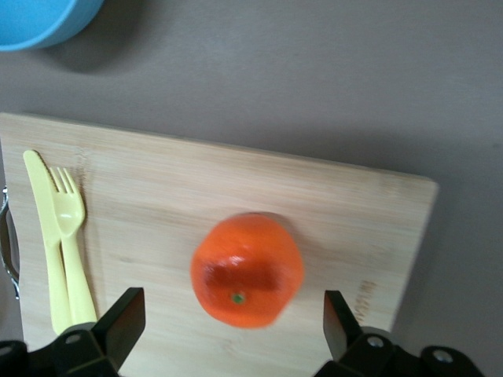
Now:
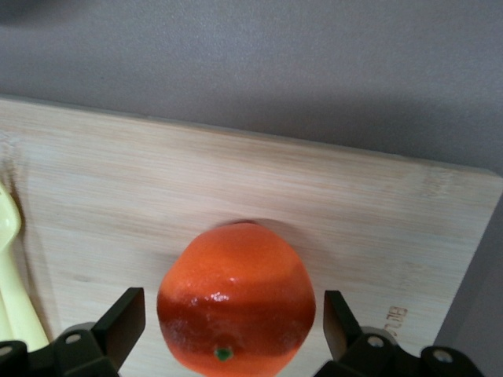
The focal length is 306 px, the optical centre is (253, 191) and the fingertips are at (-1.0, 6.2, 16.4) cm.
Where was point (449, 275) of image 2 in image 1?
[403, 255]
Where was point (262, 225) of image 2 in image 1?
[265, 216]
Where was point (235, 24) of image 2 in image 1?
[247, 75]
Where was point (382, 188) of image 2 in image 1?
[351, 189]
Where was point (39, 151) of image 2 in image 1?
[104, 162]
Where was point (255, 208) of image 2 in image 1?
[259, 204]
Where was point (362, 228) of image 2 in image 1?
[338, 219]
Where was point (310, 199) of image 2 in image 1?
[300, 197]
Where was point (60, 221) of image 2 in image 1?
[114, 214]
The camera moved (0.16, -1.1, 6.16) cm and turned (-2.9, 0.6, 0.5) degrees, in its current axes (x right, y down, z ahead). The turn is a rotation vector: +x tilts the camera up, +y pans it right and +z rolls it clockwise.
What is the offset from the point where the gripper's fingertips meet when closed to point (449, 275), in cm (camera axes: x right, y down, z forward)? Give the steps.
Match in image 1: (403, 255)
Lens distortion: small
Corrected for the turn = (403, 255) rotated by (2.9, -0.6, -0.5) degrees = (398, 237)
Parallax in x = 398 − 449 = -51 px
Pixels from centre = 398 − 253 = 145 px
Depth = (focal length × move right − pixels from centre × move ahead) ÷ parallax = (306 × 0.16 − 145 × 6.16) ÷ (-51) = (48.96 − 893.2) ÷ (-51) = -844.24 ÷ (-51) = 16.6 cm
Right of the camera ≈ 10.8 cm
Down from the camera ≈ 4.6 cm
Offset = (right, down, depth) − fingertips = (10.8, 4.6, 16.6) − (-1.0, 6.2, 16.4) = (11.8, -1.6, 0.2) cm
Is that point where the fingertips would close? no
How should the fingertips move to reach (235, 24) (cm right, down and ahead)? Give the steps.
Match in image 1: (247, 75)
Lens distortion: small
Corrected for the turn = (247, 75) rotated by (2.9, -0.6, -0.5) degrees = (243, 57)
Parallax in y = 57 − 24 = 33 px
Pixels from centre = 57 − 191 = -134 px
Depth = (focal length × move down − pixels from centre × move ahead) ÷ parallax = (306 × (-1.1) − (-134) × 6.16) ÷ 33 = (-336.6 − (-825.44)) ÷ 33 = 488.84 ÷ 33 = 14.8 cm
Right of the camera = (x − centre x) × depth ÷ focal length = (235 − 253) × 14.8 ÷ 306 = -0.9 cm
Down from the camera = (y − centre y) × depth ÷ focal length = (24 − 191) × 14.8 ÷ 306 = -8.1 cm
Offset = (right, down, depth) − fingertips = (-0.9, -8.1, 14.8) − (-1.0, 6.2, 16.4) = (0.1, -14.3, -1.6) cm
Is that point where the fingertips would close? no
